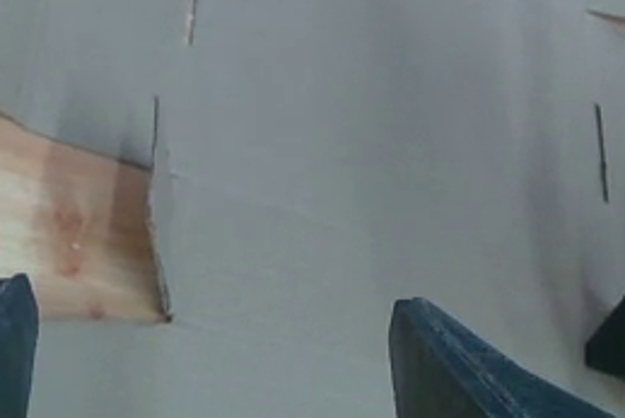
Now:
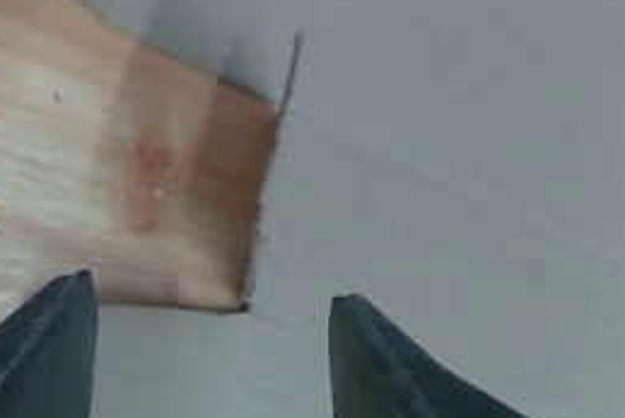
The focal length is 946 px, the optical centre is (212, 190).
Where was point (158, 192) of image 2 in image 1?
[75, 244]
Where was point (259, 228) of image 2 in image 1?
[163, 265]
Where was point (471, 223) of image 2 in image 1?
[337, 247]
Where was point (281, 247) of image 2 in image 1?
[183, 277]
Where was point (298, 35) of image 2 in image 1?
[166, 123]
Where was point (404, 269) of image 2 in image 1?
[288, 286]
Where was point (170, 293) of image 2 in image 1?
[101, 319]
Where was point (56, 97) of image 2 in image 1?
out of view
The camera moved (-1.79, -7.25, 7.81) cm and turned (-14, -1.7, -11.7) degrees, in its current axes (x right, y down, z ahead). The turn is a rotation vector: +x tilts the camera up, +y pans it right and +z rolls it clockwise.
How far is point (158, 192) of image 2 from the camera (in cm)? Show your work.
Match in image 1: (75, 244)
Lens distortion: small
With the camera's turn undone = (75, 244) rotated by (14, 1.7, 11.7) degrees = (117, -14)
Shift in y = -14 − 192 = -206 px
Pixels from centre = -14 − 190 = -204 px
Depth = (focal length × move down − pixels from centre × move ahead) ÷ shift = (946 × (-7.25) − (-204) × 7.81) ÷ (-206) = (-6858.5 − (-1593.24)) ÷ (-206) = -5265.26 ÷ (-206) = 25.6 cm
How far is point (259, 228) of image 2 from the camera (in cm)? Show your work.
Match in image 1: (163, 265)
Lens distortion: small
With the camera's turn undone = (163, 265) rotated by (14, 1.7, 11.7) degrees = (200, 25)
Shift in y = 25 − 228 = -203 px
Pixels from centre = 25 − 190 = -165 px
Depth = (focal length × move down − pixels from centre × move ahead) ÷ shift = (946 × (-7.25) − (-165) × 7.81) ÷ (-203) = (-6858.5 − (-1288.65)) ÷ (-203) = -5569.85 ÷ (-203) = 27.4 cm
